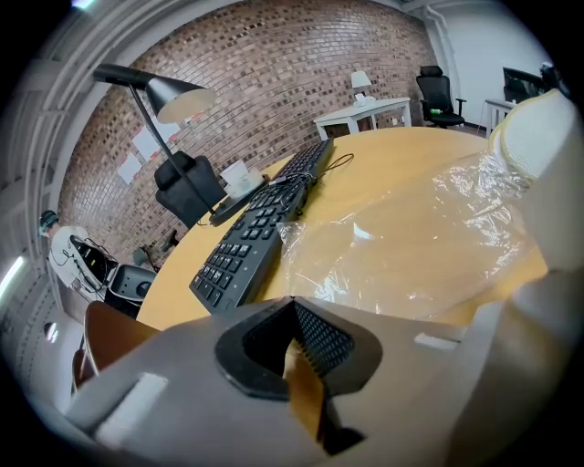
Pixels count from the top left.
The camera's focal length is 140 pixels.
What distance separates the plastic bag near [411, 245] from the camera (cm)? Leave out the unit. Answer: 9.4
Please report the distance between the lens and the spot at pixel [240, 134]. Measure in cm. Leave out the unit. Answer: 111.3
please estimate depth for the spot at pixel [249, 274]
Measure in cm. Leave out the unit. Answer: 12.4
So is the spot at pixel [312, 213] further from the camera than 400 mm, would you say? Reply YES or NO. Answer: NO
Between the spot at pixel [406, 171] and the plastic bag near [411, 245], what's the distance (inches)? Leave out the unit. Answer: 5.5
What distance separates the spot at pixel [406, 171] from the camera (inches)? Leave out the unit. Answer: 6.3
